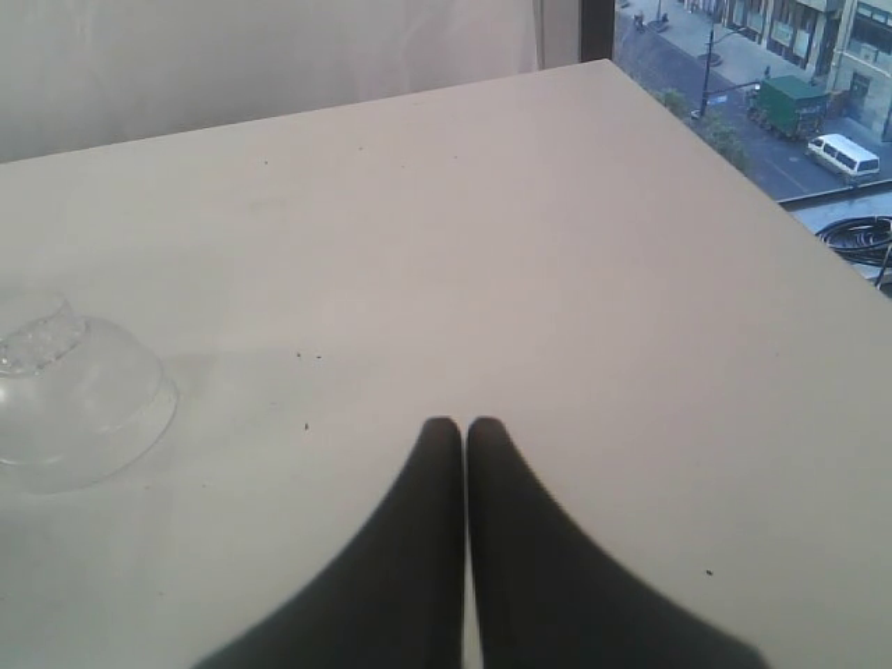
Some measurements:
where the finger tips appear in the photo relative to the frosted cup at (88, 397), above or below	below
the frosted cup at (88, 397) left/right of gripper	left
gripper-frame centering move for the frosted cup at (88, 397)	left by 176 millimeters; down by 90 millimeters
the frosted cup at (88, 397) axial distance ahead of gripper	207 millimeters
